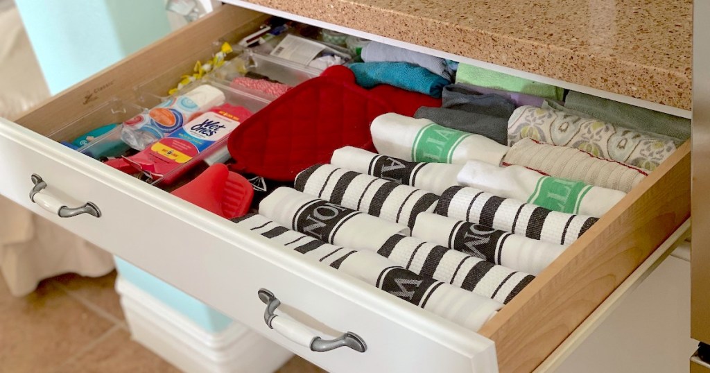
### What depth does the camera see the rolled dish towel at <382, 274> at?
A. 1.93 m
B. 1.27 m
B

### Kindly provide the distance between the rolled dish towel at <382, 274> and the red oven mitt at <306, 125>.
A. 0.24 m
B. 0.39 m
B

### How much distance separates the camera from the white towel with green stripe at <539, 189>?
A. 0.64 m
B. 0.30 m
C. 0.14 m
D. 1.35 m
D

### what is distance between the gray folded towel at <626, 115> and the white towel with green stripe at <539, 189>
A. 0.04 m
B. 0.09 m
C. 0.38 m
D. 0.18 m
D

